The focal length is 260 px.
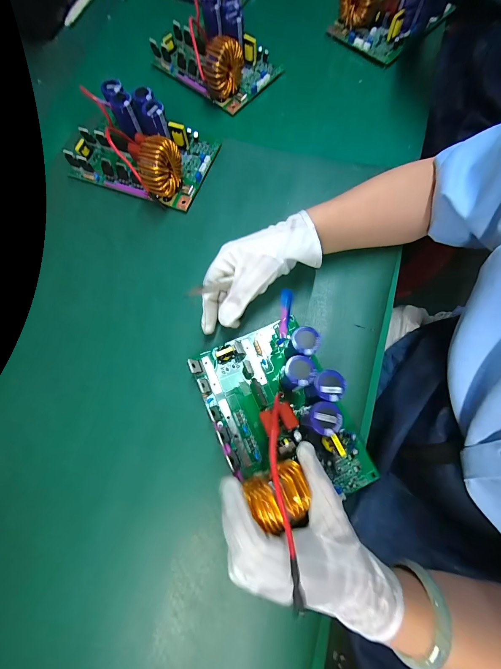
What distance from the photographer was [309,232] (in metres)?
0.27

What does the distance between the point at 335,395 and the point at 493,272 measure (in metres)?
0.17

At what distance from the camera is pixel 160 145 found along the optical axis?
0.32m

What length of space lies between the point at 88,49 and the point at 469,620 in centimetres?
94.8

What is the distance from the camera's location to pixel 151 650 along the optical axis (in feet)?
1.22

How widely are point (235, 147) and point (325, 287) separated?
0.26 m

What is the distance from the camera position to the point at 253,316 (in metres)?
0.33

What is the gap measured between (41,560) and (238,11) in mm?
887

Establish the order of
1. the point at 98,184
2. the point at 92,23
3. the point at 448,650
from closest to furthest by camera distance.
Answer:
1. the point at 448,650
2. the point at 98,184
3. the point at 92,23

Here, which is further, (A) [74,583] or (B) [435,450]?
(A) [74,583]

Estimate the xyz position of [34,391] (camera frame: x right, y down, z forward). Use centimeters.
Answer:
(-41.5, 11.0, 50.2)

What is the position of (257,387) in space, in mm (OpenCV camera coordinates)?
(8, 60, 298)

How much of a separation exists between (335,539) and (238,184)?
16.72 inches

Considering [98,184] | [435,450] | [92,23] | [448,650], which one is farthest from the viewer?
[92,23]

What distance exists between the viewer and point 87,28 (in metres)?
0.48

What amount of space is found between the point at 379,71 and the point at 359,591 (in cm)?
70.1

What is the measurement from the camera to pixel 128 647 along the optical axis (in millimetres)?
366

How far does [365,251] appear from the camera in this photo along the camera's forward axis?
33.9cm

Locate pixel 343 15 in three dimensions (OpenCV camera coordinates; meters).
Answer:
(0.156, -0.533, 0.437)

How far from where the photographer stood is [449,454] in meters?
0.32

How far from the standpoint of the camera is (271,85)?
440 mm

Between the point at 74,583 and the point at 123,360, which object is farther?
the point at 123,360
